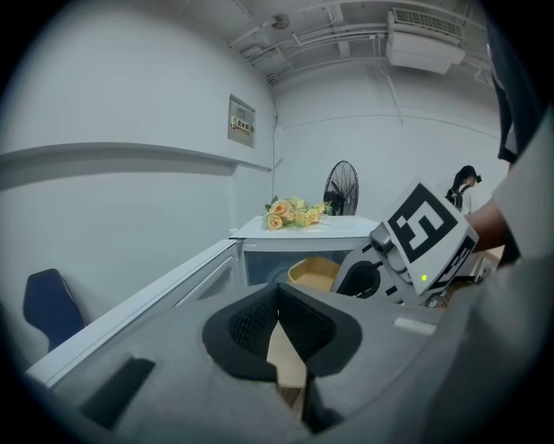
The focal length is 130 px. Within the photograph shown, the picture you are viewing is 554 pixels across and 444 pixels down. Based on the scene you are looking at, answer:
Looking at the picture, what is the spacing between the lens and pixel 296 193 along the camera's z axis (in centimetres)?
181.8

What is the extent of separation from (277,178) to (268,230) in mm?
1725

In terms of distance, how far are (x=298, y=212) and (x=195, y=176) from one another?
1143 mm

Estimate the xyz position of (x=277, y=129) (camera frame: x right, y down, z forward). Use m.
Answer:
(0.005, -1.410, 1.794)

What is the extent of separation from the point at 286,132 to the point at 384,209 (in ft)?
5.643

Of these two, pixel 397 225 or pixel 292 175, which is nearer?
pixel 397 225

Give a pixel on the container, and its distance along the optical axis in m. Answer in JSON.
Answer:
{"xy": [312, 272], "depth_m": 0.306}

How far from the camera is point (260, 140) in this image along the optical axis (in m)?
1.590

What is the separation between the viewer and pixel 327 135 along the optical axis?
1.507m

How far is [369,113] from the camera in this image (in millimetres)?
1196

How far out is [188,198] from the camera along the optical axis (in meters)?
1.035

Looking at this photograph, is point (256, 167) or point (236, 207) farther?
point (256, 167)

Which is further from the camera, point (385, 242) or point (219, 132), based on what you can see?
point (219, 132)

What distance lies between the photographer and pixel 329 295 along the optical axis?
0.077m

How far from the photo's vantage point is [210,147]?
39.51 inches

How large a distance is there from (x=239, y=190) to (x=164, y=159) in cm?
81.5

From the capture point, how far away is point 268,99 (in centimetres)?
160.5

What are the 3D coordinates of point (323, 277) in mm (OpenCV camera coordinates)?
(109, 136, 286)
